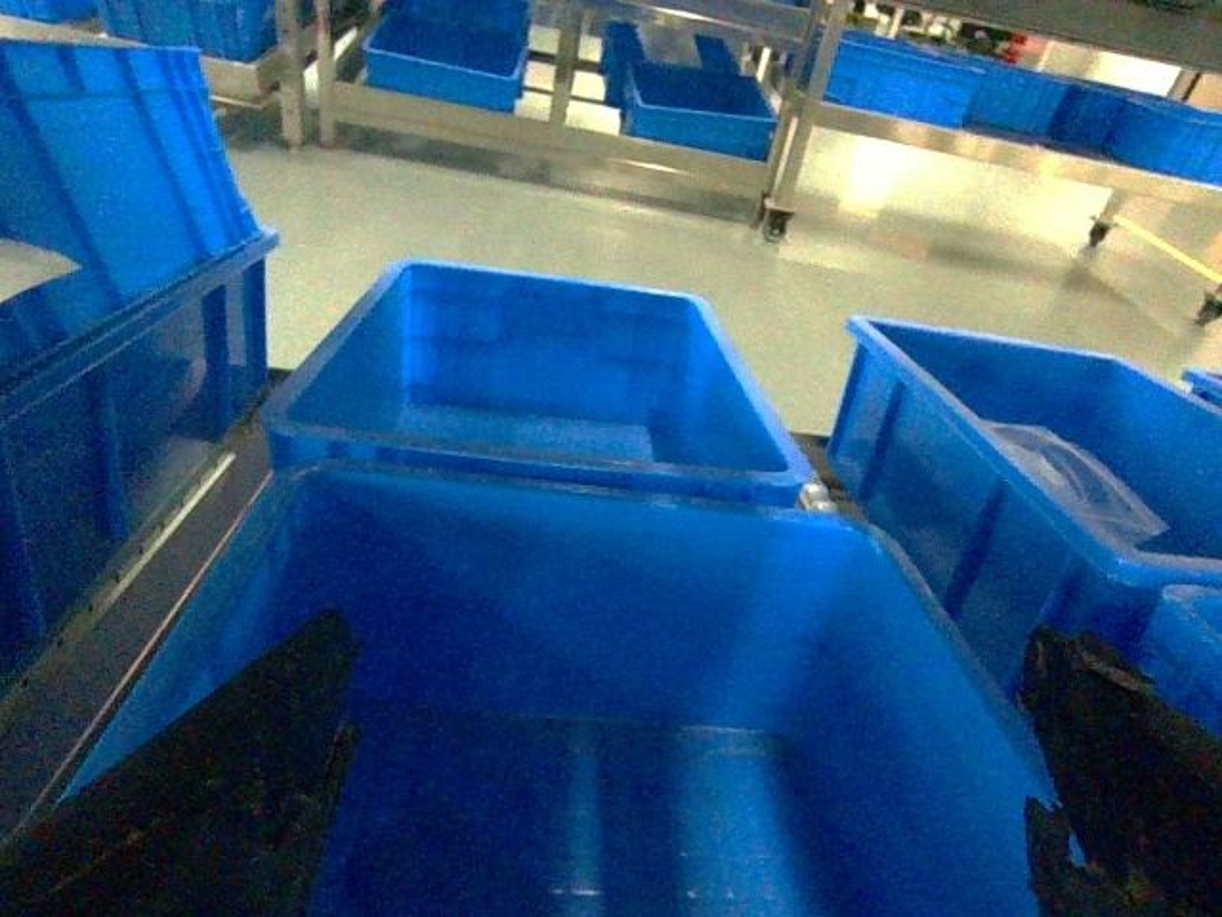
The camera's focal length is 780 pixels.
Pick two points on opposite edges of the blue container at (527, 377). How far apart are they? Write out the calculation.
True size: about 31.9 cm
Endpoints: (306, 361), (765, 396)
Size in pixels = sqrt((765 - 306)^2 + (396 - 361)^2) = 460 px
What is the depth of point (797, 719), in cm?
46.9
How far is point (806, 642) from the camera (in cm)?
45.2
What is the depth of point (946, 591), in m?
0.61
